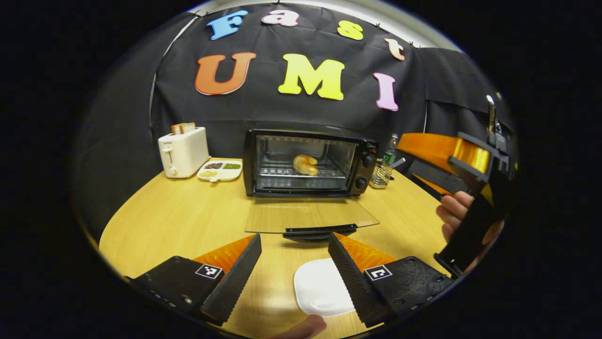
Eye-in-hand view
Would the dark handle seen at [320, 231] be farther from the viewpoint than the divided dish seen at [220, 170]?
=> no
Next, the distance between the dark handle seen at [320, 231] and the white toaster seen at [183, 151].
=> My estimate is 449 millimetres.
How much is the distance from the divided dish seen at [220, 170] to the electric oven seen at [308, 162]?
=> Around 305 millimetres, point to point.
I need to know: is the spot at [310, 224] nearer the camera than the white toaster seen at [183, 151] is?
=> yes
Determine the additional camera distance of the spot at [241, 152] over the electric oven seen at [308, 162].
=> Estimated 295 millimetres.
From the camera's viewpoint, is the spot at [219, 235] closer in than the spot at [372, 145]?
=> yes
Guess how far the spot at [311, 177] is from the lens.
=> Depth: 377 millimetres.
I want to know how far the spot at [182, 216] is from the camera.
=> Around 247 millimetres.
